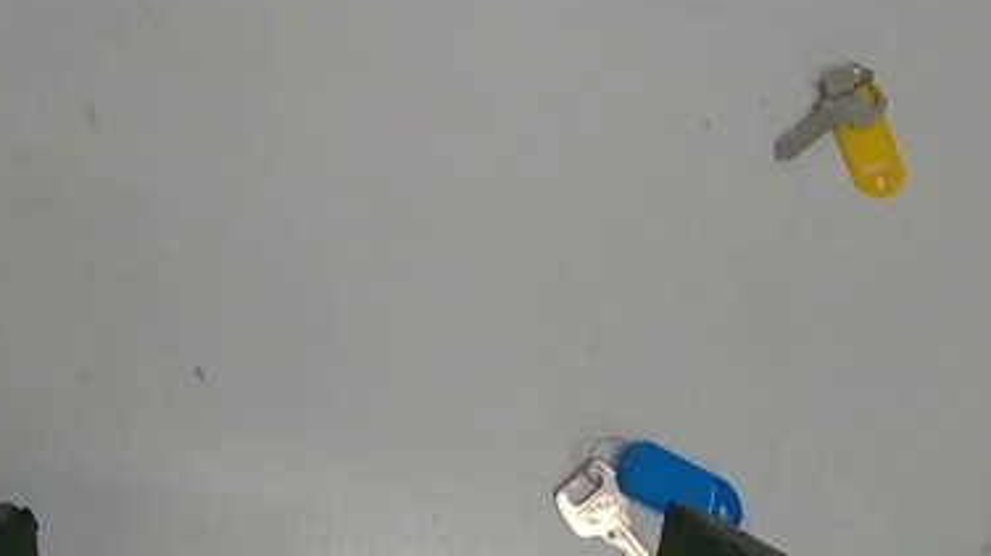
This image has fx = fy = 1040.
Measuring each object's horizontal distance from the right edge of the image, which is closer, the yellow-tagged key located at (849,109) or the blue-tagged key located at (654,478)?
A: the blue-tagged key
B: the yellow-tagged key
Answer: B: the yellow-tagged key
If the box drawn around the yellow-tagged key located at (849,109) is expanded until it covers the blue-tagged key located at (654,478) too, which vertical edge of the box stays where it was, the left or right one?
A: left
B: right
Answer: B: right
